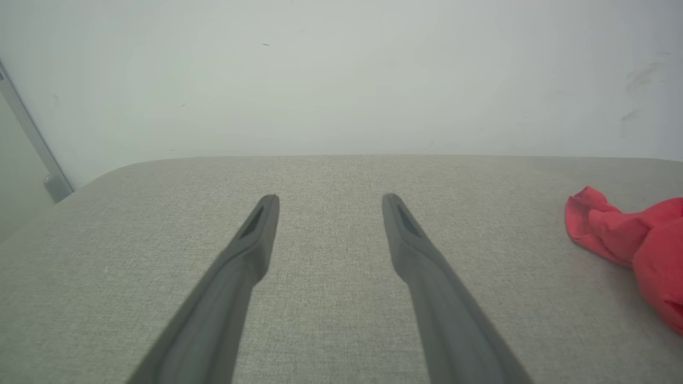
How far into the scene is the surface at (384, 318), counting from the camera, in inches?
Roughly 7.6 inches.
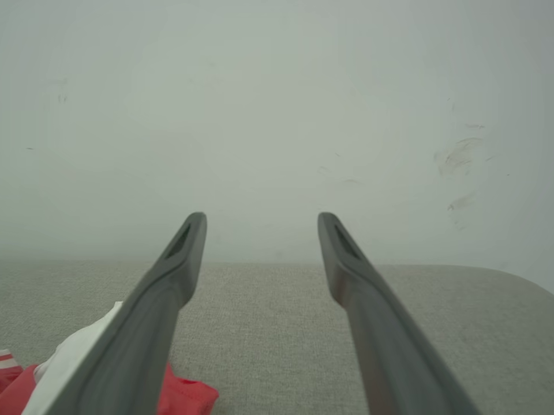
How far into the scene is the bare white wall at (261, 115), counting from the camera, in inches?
Roughly 20.0 inches.
